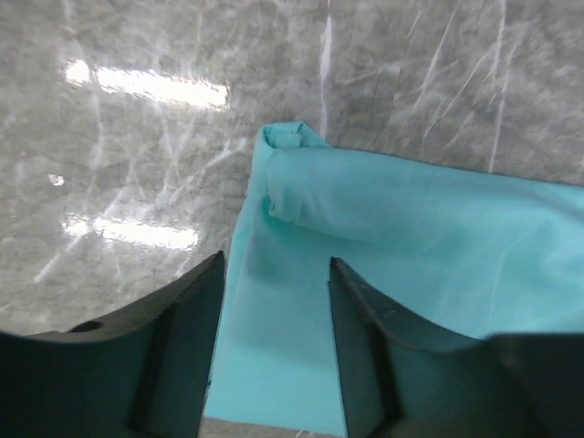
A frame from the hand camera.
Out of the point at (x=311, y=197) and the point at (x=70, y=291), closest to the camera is the point at (x=311, y=197).
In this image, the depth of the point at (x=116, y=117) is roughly 19.1 centimetres.
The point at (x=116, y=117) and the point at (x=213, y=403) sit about 17.0 centimetres from each other.
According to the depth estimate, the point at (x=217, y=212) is 21.3 centimetres from the camera.
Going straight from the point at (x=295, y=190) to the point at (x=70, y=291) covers 15.9 centimetres.
